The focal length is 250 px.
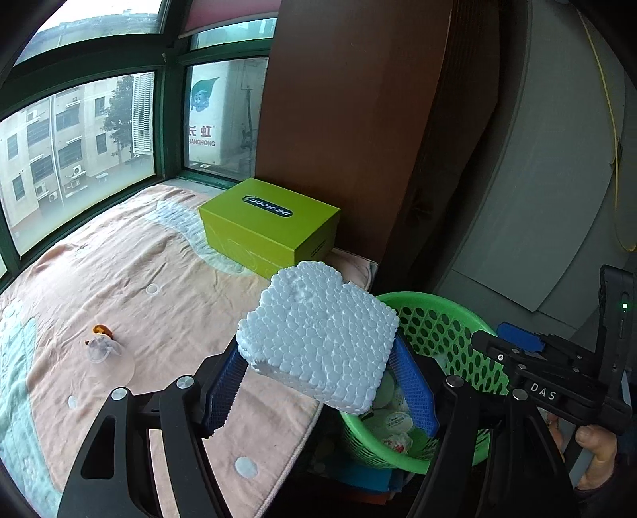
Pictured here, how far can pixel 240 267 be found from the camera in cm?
40.8

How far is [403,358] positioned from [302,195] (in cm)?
38.1

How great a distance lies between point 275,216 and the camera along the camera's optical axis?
14.58 inches

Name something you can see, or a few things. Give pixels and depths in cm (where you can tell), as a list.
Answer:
- pink blanket (159, 287): 34.2 cm
- lime-green shoebox (271, 223): 35.7 cm
- brown panel (342, 119): 34.5 cm
- green mesh basket (442, 318)
- white foam block (318, 334): 10.0 cm
- clear plastic cup (105, 352)

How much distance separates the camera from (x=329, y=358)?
9.5cm

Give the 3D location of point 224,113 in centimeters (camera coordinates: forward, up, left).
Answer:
(77.0, 62.2, 36.7)

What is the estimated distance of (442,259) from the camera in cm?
69.1

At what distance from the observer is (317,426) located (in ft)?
0.790

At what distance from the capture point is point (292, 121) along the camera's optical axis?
0.377 m

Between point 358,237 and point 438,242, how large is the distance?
429 mm

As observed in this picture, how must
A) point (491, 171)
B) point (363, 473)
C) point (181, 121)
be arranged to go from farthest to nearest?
point (181, 121)
point (491, 171)
point (363, 473)

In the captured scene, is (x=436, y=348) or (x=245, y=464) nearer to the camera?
(x=245, y=464)

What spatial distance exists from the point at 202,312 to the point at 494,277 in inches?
28.91

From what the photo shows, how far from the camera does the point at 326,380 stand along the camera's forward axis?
0.294 feet

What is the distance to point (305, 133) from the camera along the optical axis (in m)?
0.383

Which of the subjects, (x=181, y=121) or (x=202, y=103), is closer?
(x=181, y=121)

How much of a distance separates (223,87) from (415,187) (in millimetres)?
839

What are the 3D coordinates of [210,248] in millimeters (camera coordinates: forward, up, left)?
(438, 45, 206)
